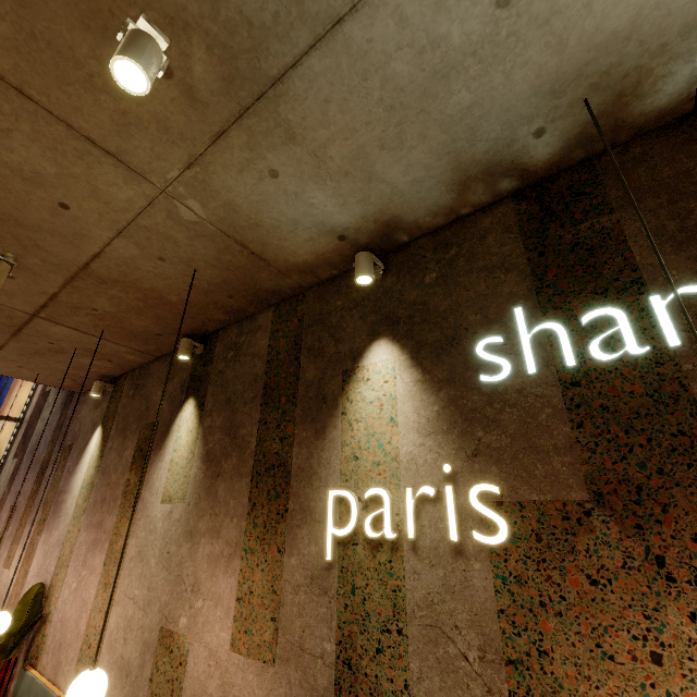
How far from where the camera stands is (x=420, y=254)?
9.29ft

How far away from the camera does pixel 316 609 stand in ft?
7.47

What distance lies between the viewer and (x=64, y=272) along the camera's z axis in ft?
11.1

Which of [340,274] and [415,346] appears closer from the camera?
[415,346]

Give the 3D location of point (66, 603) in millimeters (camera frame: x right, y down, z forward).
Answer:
(-3455, 3134, 4277)

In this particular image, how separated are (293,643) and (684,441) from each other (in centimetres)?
250

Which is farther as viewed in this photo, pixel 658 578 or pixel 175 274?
pixel 175 274

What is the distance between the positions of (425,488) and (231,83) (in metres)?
2.54

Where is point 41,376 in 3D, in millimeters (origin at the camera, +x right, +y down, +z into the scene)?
(-5295, 480, 6020)

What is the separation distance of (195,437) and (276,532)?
169 cm

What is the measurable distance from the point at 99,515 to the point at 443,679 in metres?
4.75

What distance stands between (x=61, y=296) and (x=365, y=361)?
136 inches

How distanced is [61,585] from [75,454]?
6.84 feet

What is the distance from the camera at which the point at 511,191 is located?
2.46 metres

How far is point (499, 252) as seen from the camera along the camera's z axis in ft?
7.89

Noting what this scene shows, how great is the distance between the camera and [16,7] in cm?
161

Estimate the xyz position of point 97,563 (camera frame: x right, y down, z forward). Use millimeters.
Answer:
(-3011, 2580, 4180)

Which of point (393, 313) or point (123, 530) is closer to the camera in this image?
point (393, 313)

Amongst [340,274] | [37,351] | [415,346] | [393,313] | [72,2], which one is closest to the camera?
[72,2]

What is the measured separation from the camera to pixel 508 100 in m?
1.93

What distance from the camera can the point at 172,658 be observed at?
2.89m

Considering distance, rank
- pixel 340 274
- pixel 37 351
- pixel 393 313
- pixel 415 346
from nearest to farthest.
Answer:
pixel 415 346 → pixel 393 313 → pixel 340 274 → pixel 37 351

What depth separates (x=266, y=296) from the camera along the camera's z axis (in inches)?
146
